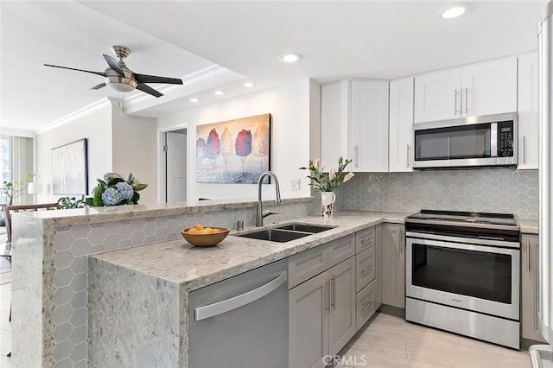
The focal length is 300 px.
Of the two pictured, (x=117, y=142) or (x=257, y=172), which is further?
(x=117, y=142)

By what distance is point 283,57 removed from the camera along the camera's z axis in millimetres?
2564

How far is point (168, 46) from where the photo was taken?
2900mm

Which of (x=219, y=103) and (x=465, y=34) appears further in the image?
(x=219, y=103)

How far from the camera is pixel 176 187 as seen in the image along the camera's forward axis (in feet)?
16.9

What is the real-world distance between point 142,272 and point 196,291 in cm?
23

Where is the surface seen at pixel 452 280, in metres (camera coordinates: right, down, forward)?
(1.44, 0.79, 2.49)

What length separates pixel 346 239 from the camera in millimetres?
2229

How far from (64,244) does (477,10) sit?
8.40ft

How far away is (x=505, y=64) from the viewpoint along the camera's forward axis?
2.55m

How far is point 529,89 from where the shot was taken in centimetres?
246

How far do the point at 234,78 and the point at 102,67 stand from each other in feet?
5.11

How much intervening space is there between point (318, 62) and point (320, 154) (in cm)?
96

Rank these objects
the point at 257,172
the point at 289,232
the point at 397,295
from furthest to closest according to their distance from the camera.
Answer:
the point at 257,172 → the point at 397,295 → the point at 289,232

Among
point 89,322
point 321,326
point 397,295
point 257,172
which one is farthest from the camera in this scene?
point 257,172

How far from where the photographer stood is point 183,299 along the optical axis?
1.04 m

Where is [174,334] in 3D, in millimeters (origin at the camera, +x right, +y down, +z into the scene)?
(-348, 512, 1035)

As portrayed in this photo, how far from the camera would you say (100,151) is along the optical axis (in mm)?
4961

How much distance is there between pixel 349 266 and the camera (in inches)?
88.8

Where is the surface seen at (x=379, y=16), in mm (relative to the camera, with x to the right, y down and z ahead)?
(651, -1054, 1922)

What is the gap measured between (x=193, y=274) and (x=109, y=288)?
434mm

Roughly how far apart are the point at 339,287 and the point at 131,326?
135cm
